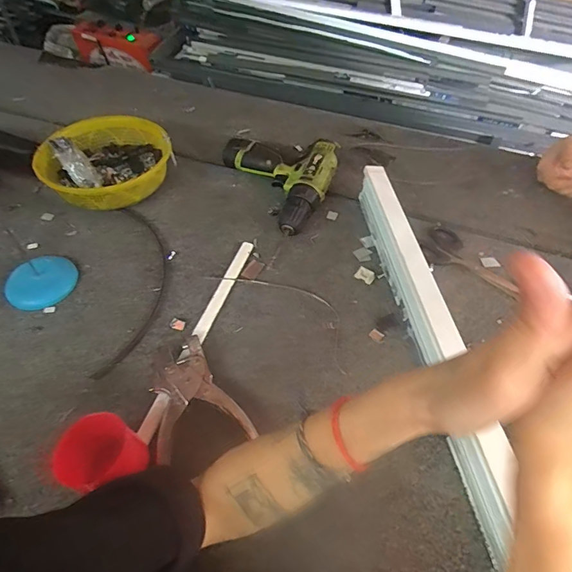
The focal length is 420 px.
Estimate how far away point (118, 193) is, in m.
0.611
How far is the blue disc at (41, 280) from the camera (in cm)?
54.8
